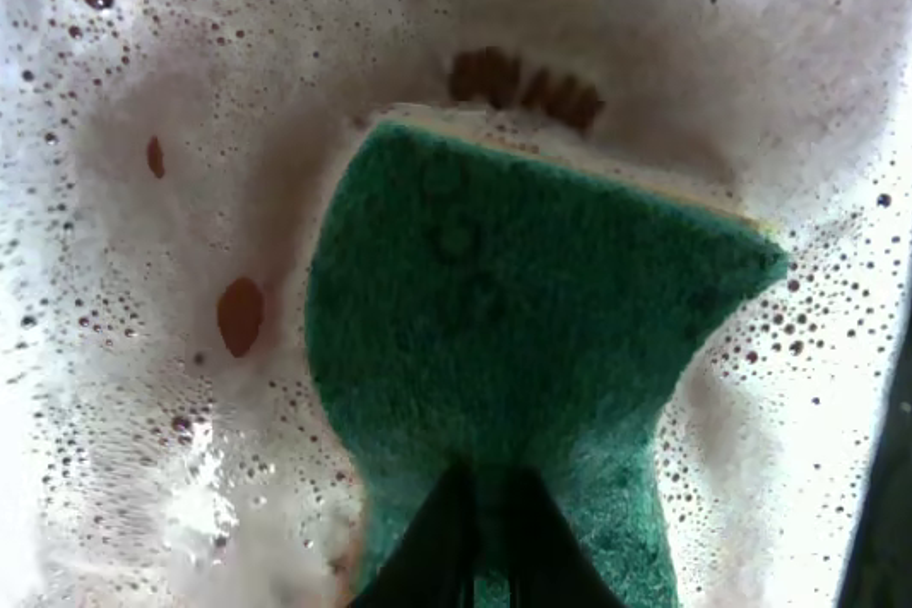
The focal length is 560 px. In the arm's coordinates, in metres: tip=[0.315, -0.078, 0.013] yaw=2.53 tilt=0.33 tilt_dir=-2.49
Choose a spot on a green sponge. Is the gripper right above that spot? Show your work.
Green sponge: at (526, 290)
Going straight down, the gripper lands at: (484, 497)
Offset right in the picture ~ 0.007 m
Offset up in the picture ~ 0.035 m
Picture right, in the arm's axes = (cos(yaw), sin(yaw)) = (cos(2.53), sin(2.53)) = (-0.819, 0.574)
Picture up, in the arm's axes = (-sin(yaw), cos(yaw)) = (-0.574, -0.819)
Move = offset right * picture right + offset up * picture up = 0.007 * (-0.819, 0.574) + 0.035 * (-0.574, -0.819) = (-0.026, -0.025) m
New position = tip + move = (0.315, -0.078) + (-0.026, -0.025) = (0.289, -0.103) m
Distance to move = sqrt((-0.026)**2 + (-0.025)**2) = 0.036 m
Lined up (within 0.02 m)? 0.036 >= 0.02, so no
